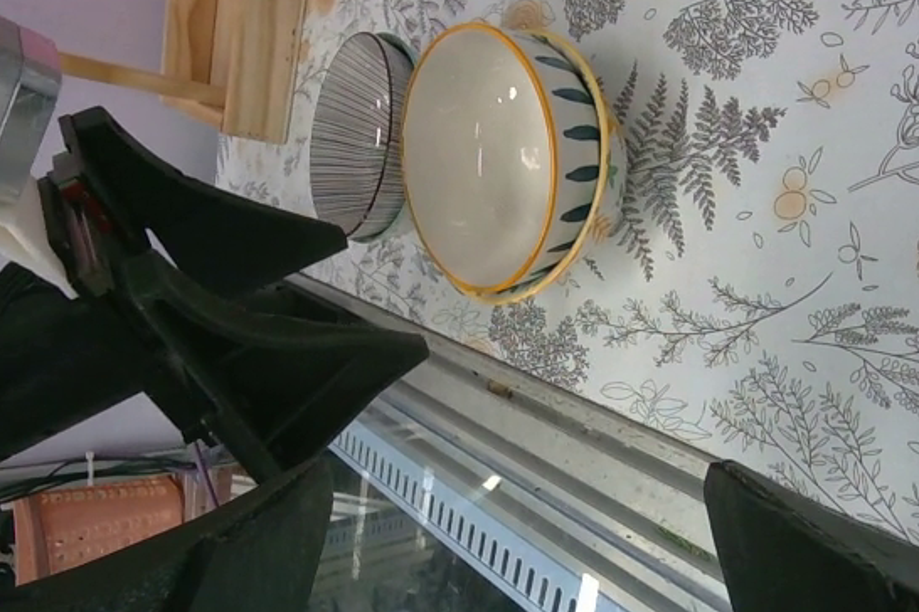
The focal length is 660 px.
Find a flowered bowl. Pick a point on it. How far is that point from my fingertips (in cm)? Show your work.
Where the fingertips would meet: pixel (517, 441), depth ~ 14.9 cm
Flowered bowl: pixel (502, 131), depth ~ 30.7 cm
Forward = object depth - fingertip depth = 30.7 - 14.9 = 15.8 cm
Right of the fingertips ~ -0.8 cm
Down from the fingertips ~ -12.5 cm
Total distance = sqrt(forward**2 + right**2 + down**2) = sqrt(15.8**2 + (-0.8)**2 + (-12.5)**2) = 20.2 cm
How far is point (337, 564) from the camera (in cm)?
55.0
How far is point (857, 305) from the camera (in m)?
0.238
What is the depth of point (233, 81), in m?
0.554
